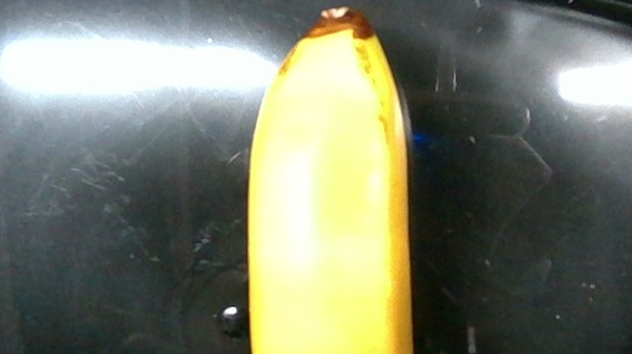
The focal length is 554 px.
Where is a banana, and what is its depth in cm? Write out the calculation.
Location: (329, 284)
Endpoints: (249, 290), (410, 270)
Span in pixels = √((410 - 249)² + (290 - 270)²) = 162 px
True span ≈ 3.6 cm
Depth = focal length × true span / span in pixels = 554 × 3.6 / 162 = 12.3 cm
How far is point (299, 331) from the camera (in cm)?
11.6
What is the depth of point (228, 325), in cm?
15.9
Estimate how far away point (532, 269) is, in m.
0.150
